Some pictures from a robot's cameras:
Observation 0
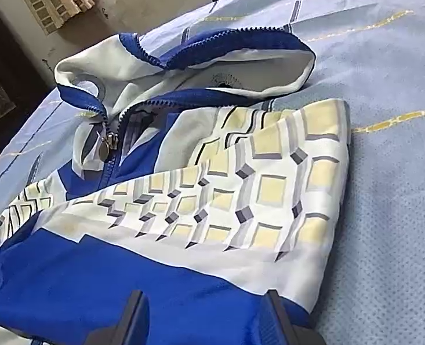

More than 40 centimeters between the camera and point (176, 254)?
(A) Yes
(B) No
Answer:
B
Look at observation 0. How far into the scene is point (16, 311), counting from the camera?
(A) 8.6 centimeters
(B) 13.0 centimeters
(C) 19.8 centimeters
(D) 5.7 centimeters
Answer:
C
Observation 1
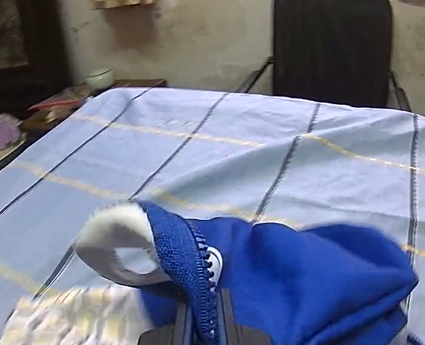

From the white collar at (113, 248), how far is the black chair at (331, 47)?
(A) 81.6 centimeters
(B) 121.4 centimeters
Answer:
B
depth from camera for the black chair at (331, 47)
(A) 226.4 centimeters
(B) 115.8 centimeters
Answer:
B
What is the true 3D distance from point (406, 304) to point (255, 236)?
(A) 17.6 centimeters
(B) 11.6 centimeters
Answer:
A
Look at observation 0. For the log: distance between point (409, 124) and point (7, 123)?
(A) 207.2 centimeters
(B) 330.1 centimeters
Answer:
A
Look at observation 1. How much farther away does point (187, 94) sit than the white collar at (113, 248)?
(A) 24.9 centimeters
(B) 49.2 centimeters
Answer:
B
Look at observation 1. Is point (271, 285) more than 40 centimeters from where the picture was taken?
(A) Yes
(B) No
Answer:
B
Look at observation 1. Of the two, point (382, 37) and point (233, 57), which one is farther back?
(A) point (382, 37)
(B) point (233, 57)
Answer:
B
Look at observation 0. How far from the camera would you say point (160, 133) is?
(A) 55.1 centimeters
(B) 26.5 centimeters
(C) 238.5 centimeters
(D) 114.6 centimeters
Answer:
B
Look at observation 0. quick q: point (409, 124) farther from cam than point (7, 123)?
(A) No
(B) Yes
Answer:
A
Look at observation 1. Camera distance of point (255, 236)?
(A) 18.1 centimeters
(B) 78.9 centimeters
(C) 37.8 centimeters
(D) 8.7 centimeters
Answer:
A
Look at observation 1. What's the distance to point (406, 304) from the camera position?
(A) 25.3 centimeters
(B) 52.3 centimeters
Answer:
A
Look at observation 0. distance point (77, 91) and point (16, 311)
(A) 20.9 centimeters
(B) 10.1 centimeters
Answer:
A
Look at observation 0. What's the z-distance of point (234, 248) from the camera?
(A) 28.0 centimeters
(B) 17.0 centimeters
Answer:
B
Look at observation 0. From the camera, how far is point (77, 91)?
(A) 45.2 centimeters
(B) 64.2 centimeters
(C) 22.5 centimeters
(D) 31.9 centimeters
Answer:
D
